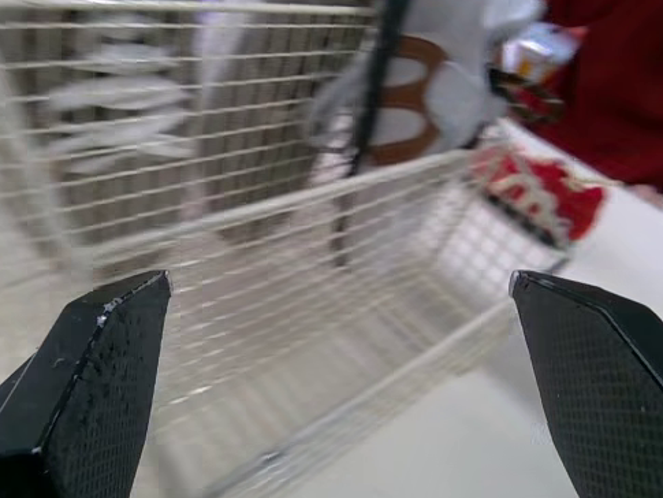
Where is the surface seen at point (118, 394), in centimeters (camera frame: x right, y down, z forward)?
(-2.9, 2.0, 7.2)

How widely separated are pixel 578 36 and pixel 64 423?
1.018m

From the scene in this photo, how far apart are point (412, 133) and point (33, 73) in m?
0.148

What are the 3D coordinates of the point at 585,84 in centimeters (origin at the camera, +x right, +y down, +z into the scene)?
(41.1, -26.7, 89.9)

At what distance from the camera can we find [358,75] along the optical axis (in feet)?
0.783

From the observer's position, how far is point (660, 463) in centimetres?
6.5

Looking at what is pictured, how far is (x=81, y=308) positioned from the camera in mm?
73

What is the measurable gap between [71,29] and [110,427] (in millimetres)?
131

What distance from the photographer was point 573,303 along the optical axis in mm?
84

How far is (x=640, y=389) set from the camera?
0.069 metres

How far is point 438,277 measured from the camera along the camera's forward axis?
0.395 metres

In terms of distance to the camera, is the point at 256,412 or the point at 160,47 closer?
the point at 160,47

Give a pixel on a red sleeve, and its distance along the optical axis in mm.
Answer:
(633,41), 868 mm

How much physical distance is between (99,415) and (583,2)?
3.290 feet

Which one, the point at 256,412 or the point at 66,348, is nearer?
the point at 66,348

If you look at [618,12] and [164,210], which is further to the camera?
[618,12]

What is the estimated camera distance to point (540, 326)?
0.316 ft

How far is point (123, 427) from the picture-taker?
0.074 meters
